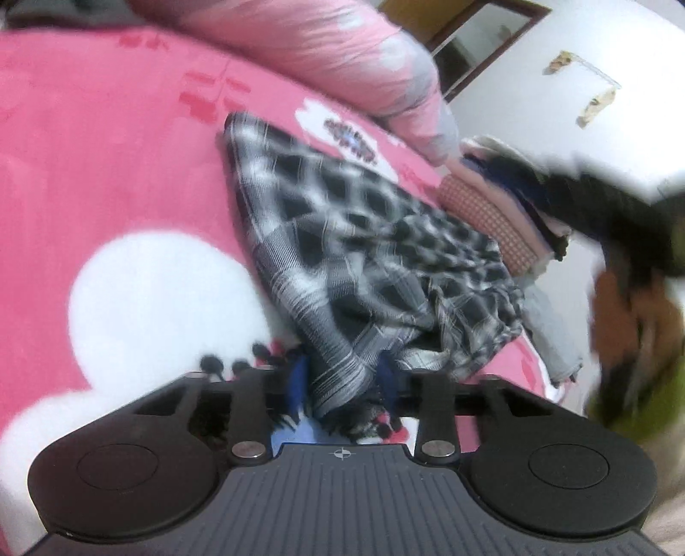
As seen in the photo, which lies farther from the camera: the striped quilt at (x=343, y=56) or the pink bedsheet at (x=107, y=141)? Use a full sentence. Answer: Between the striped quilt at (x=343, y=56) and the pink bedsheet at (x=107, y=141), the object deeper in the scene is the striped quilt.
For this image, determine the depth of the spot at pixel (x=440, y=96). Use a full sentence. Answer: The spot at pixel (x=440, y=96) lies at roughly 90.7 cm from the camera.
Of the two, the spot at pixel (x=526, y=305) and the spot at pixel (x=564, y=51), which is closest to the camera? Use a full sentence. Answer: Weighing the spot at pixel (x=526, y=305) against the spot at pixel (x=564, y=51) for camera distance, the nearer is the spot at pixel (x=526, y=305).
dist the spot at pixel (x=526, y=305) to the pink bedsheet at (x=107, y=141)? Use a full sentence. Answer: The segment joining the spot at pixel (x=526, y=305) and the pink bedsheet at (x=107, y=141) has a length of 65.2 cm.
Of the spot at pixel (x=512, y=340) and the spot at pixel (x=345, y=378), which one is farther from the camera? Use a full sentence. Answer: Between the spot at pixel (x=512, y=340) and the spot at pixel (x=345, y=378), the one that lies farther from the camera is the spot at pixel (x=512, y=340).
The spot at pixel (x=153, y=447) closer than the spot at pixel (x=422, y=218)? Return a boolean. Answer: true
